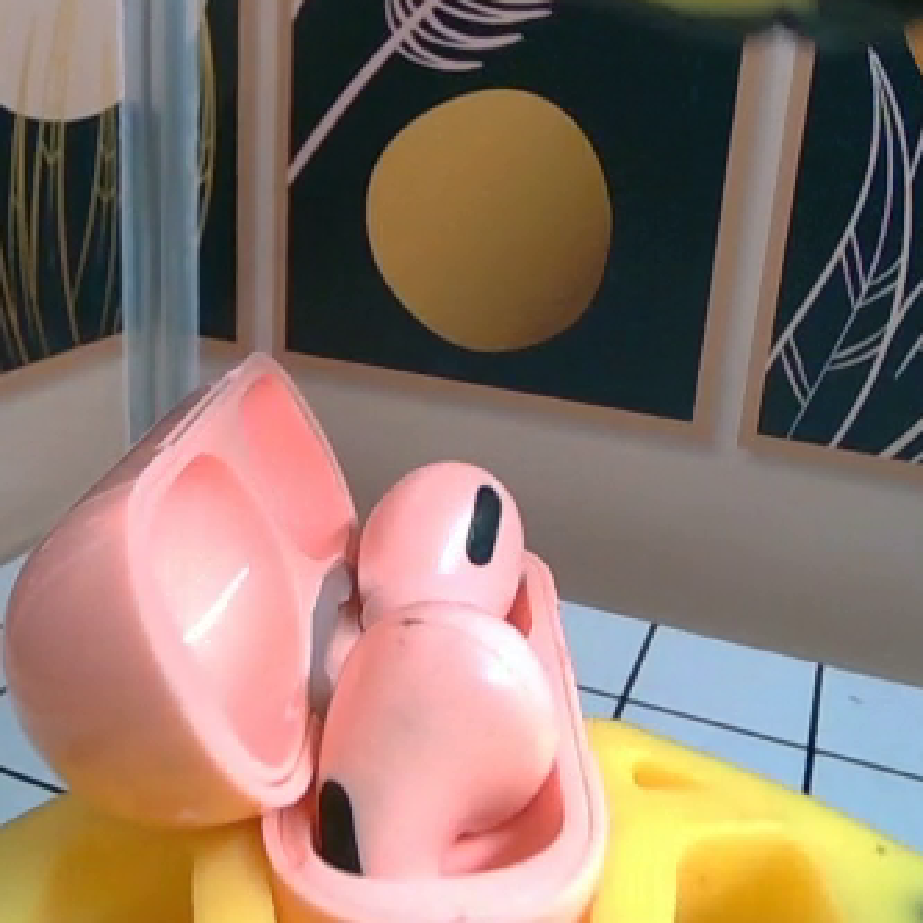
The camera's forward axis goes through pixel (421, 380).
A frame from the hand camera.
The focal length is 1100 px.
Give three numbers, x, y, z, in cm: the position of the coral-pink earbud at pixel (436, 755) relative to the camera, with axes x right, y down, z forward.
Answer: [0.1, 2.2, 6.5]
